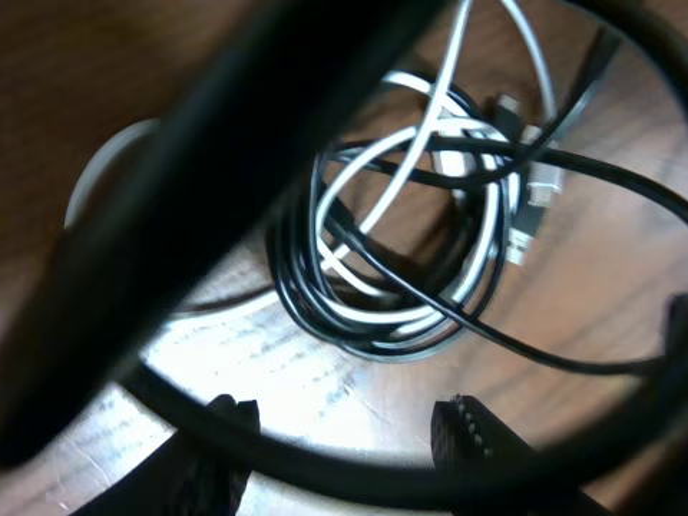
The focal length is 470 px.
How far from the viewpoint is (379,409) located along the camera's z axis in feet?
0.59

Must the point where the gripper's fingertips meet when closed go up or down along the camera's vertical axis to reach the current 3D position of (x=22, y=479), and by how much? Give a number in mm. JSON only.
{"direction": "down", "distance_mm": 28}

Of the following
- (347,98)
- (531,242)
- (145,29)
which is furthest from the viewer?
(531,242)

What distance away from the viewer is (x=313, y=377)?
164 mm

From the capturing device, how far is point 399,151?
6.11 inches

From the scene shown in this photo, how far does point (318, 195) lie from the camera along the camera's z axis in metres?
0.14

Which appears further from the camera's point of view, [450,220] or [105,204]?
[450,220]

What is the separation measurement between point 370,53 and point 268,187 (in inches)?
2.07

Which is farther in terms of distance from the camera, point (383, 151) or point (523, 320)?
point (523, 320)

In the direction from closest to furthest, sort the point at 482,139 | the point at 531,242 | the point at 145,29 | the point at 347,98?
the point at 145,29, the point at 347,98, the point at 482,139, the point at 531,242

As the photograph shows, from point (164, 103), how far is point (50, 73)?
2.6cm

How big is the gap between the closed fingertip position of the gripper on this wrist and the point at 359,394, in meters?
0.08

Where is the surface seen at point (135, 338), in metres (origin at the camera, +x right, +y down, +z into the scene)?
(-0.059, 0.023, 0.132)

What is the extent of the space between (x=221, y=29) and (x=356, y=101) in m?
0.04

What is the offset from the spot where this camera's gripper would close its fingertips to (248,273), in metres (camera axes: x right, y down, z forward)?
(-0.029, -0.029, 0.050)

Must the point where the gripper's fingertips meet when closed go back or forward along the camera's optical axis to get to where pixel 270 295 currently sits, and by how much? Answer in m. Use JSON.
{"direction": "forward", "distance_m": 0.054}

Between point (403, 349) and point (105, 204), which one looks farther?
point (403, 349)

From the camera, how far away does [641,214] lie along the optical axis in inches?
8.90

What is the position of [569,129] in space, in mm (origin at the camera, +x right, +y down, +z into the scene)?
(93, -53, 190)

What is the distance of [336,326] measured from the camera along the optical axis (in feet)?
0.49

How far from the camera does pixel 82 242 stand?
120 millimetres

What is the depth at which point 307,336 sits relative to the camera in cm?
15.9

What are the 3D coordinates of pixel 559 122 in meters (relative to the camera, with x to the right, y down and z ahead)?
(0.084, -0.053, 0.180)

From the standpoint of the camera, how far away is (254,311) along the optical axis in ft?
0.49

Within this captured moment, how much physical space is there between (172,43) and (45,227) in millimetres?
58

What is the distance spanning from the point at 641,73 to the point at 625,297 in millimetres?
107

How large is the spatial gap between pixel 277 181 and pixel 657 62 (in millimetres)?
189
